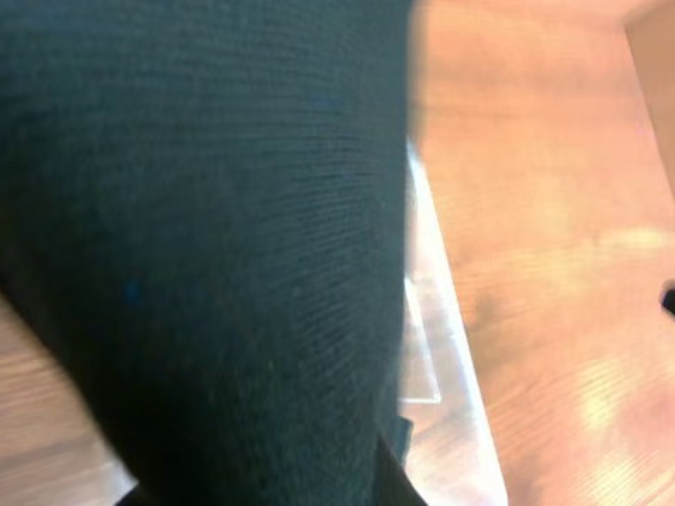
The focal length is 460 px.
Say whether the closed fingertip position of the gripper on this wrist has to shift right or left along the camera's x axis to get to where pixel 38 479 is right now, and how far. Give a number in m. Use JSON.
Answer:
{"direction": "left", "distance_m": 0.217}

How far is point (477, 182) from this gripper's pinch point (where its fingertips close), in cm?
57.6

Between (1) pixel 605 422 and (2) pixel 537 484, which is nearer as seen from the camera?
(2) pixel 537 484

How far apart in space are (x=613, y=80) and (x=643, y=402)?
21.58 inches

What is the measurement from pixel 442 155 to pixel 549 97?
26.8 cm

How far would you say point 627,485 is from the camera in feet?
2.207

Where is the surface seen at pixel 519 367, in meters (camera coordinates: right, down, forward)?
(0.232, 0.147, 0.603)

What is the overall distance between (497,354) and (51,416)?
49.0 centimetres

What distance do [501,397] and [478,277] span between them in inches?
5.86

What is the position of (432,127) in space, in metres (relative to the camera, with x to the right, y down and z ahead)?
(0.120, -0.162, 0.598)

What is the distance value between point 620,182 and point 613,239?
11.0 cm

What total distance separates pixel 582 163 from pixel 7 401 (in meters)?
0.809

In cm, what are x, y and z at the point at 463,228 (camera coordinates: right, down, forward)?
(15.8, -3.1, 59.5)

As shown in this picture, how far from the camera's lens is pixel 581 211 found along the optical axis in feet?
2.391

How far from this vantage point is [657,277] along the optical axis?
2.647 ft

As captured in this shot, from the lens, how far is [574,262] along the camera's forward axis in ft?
2.293

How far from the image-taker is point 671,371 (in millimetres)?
779

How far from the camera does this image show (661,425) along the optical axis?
2.423ft

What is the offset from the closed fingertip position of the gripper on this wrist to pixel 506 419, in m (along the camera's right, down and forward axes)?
(0.215, 0.171, 0.482)

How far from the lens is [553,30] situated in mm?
778

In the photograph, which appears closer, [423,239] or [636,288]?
[423,239]

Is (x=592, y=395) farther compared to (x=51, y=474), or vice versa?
(x=592, y=395)

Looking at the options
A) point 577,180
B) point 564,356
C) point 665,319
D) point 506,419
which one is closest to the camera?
point 506,419

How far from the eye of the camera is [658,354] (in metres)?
0.768

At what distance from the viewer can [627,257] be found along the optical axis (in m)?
0.770

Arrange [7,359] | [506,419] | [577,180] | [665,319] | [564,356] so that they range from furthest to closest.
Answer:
[665,319] > [577,180] > [564,356] > [506,419] > [7,359]

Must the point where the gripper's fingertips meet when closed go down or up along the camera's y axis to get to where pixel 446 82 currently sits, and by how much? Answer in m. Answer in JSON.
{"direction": "up", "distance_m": 0.264}
